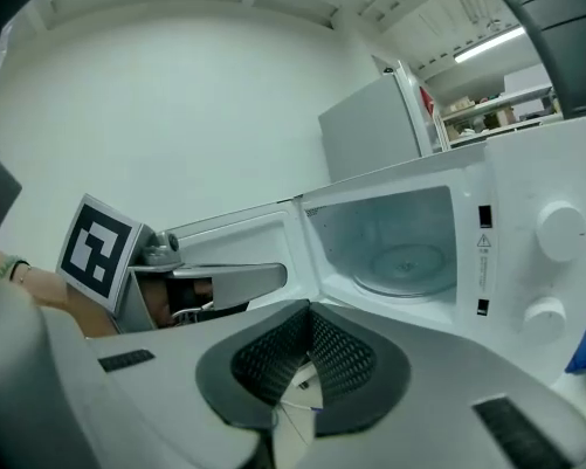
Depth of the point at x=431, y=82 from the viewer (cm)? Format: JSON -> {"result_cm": 196.7}
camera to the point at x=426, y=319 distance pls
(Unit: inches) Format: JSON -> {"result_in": 7.8}
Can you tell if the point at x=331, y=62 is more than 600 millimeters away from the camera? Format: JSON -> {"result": true}
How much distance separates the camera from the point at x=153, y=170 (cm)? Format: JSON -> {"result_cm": 68.0}
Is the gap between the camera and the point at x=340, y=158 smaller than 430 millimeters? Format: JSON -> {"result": false}
